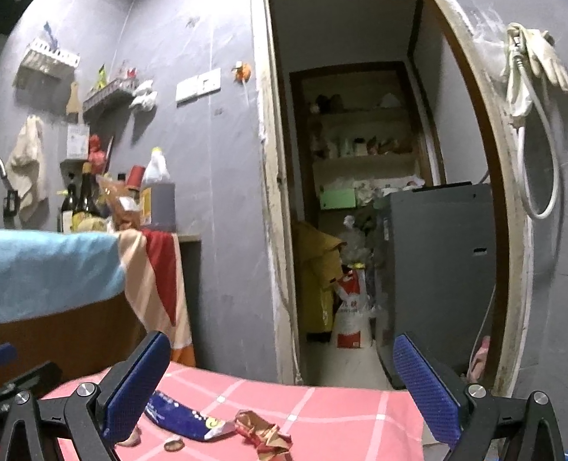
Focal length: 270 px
(1) Report the depth value at the point at (306,206). No need to be exact. Spell it out.
Solution: One hundred ninety-one centimetres.
(2) Report the depth value at the point at (147,279). No need to be exact. Spell it out.
Solution: Fifty-one centimetres.
(3) Report the depth value at the point at (443,77). No need to be exact. Spell it out.
Solution: One hundred sixteen centimetres.
(4) Report the depth value at the point at (245,153). No need to be exact. Spell it out.
Solution: Seventy-three centimetres.
(5) Report the depth value at the point at (477,275). No need to be exact. Spell it out.
Solution: Eighty-eight centimetres.
(6) Report the depth value at the point at (344,182). No need to be exact. Spell it out.
Solution: One hundred ninety-two centimetres.
(7) The point at (477,275) and the point at (443,77): distance? No need to be exact. Spell it out.
Solution: One hundred twelve centimetres.
(8) For this image, determine the depth of the point at (262,344). No need to be exact. Spell it out.
Solution: Seventy-one centimetres.
